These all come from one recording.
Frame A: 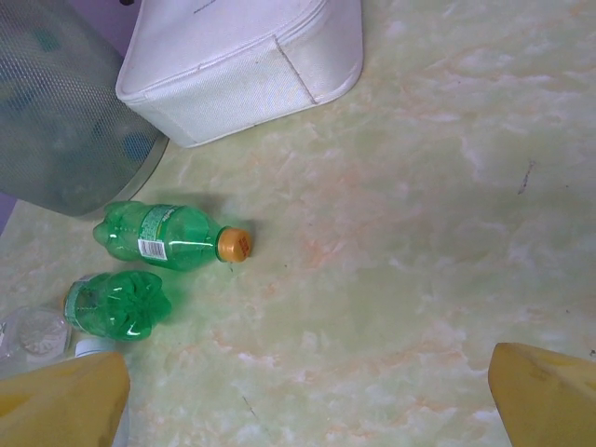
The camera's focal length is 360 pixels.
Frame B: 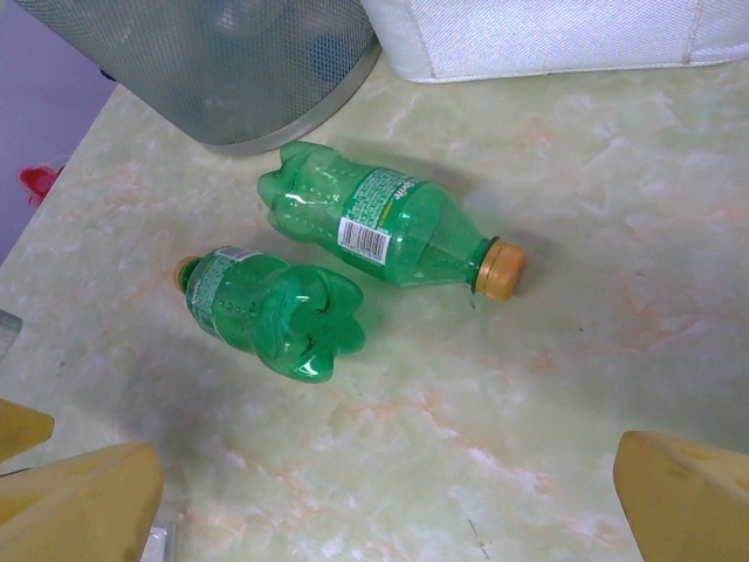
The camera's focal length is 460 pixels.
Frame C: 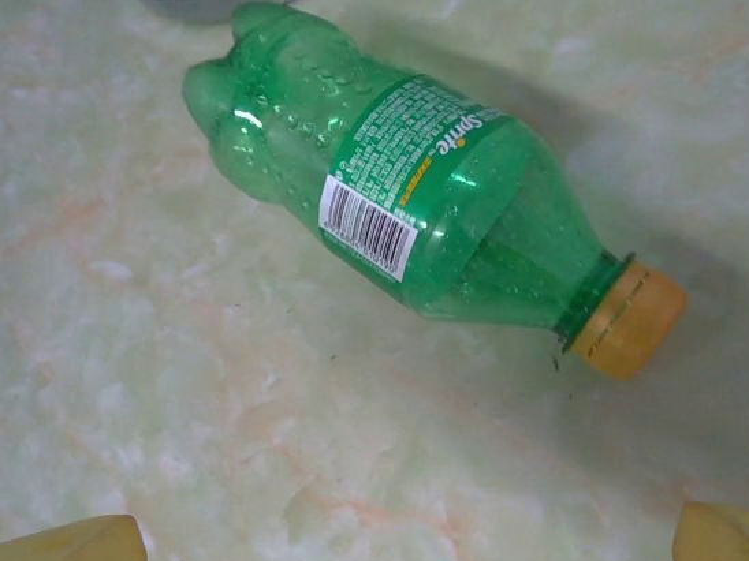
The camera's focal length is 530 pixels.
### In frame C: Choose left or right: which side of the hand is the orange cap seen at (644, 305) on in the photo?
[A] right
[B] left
[A]

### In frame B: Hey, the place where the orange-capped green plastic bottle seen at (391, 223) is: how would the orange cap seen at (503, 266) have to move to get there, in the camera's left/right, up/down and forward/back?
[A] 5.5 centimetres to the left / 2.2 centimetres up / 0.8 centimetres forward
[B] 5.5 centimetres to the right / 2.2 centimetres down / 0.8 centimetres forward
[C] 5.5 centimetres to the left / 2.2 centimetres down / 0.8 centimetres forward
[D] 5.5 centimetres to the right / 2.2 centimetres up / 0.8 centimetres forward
[A]

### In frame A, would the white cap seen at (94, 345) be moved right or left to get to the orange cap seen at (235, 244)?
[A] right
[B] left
[A]

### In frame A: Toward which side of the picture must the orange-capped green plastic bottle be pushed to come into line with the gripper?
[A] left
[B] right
[B]

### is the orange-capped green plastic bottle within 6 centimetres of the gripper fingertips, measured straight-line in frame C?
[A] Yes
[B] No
[B]

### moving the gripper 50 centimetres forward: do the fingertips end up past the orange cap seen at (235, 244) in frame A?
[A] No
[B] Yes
[B]

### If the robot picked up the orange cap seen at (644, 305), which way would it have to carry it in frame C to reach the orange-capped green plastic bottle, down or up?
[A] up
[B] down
[A]

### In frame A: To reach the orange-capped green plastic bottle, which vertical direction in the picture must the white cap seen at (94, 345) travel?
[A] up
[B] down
[A]

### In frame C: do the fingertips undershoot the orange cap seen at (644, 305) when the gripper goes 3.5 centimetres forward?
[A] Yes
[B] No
[A]

